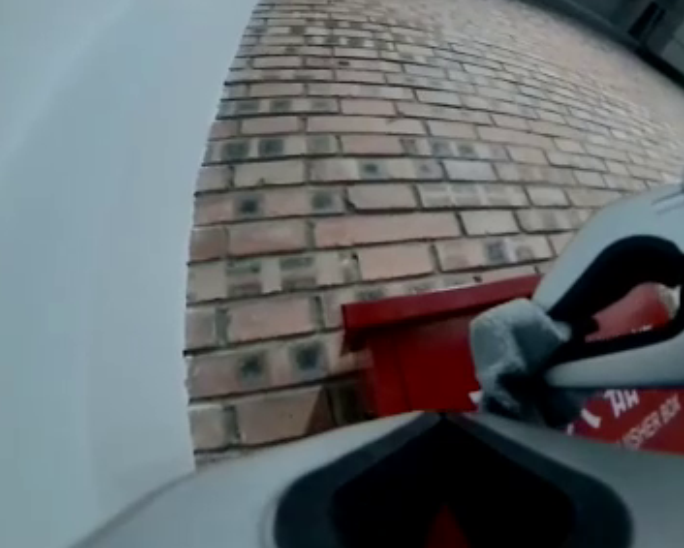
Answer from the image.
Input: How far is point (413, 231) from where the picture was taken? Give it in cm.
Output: Somewhere near 44.9 centimeters.
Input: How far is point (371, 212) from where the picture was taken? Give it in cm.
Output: Somewhere near 46.1 centimeters.
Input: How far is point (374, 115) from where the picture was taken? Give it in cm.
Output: Somewhere near 55.4 centimeters.
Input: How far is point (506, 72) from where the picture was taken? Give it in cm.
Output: Somewhere near 70.2 centimeters.
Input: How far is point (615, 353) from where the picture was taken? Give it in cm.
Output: Somewhere near 8.7 centimeters.
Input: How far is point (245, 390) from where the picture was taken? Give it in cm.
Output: Somewhere near 35.4 centimeters.
